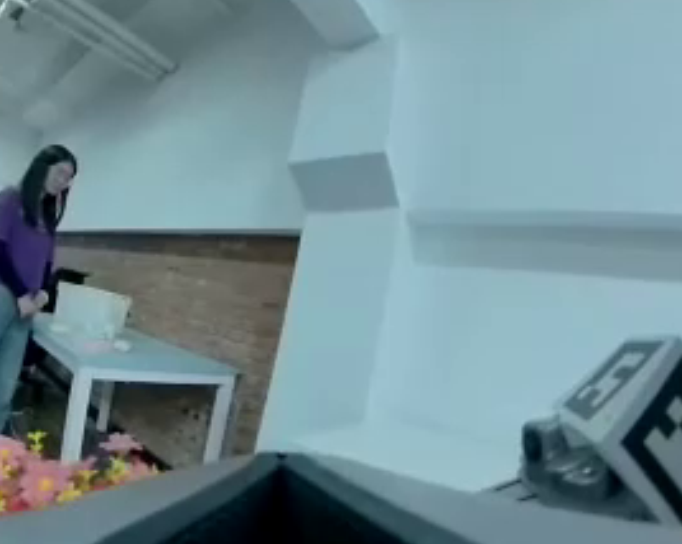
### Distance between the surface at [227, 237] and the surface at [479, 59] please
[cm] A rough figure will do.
149 centimetres

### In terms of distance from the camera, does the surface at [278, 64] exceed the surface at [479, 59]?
yep

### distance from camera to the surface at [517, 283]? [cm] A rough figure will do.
124 centimetres

